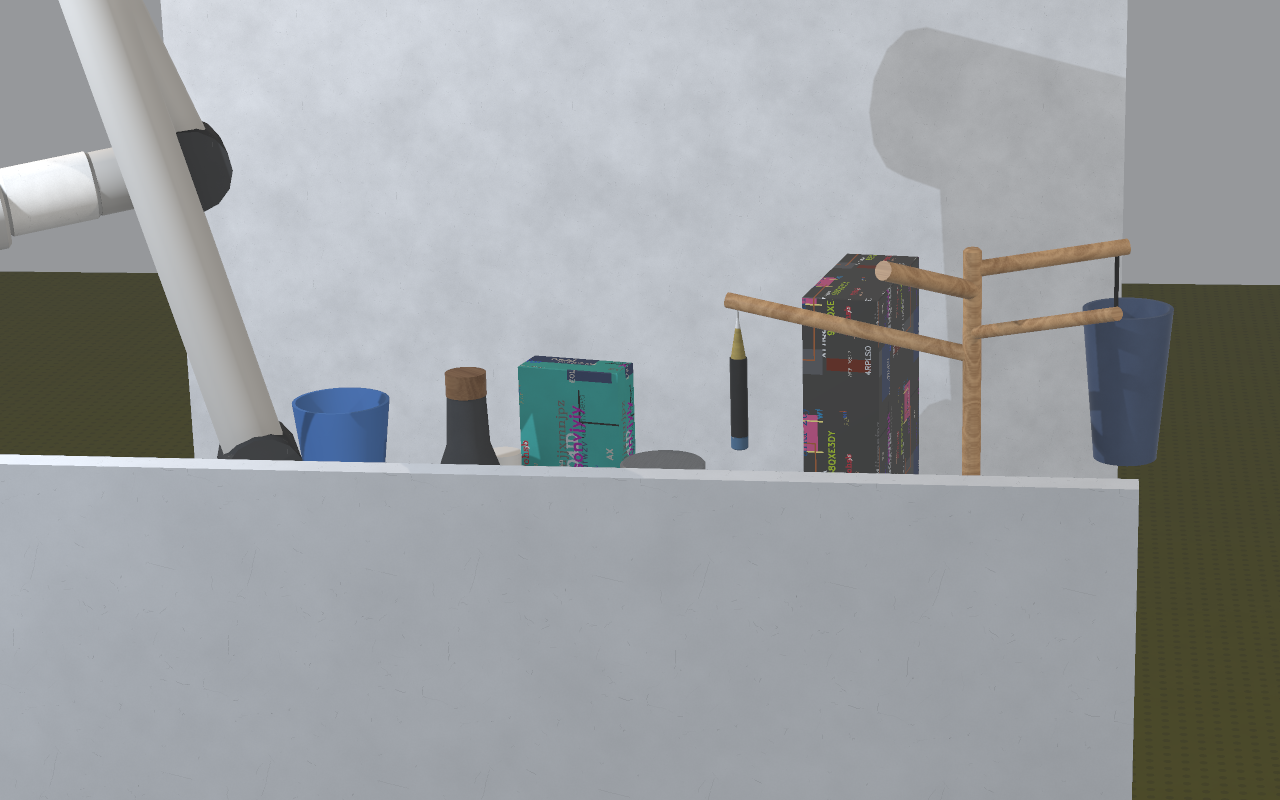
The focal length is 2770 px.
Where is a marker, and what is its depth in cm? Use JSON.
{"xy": [739, 393], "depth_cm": 206.6}
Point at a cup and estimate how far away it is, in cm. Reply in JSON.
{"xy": [1127, 379], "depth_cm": 201.7}
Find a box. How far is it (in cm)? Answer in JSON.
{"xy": [861, 374], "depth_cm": 227.0}
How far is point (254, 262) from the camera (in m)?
2.761
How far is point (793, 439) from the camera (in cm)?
272.3
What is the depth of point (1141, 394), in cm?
202.2
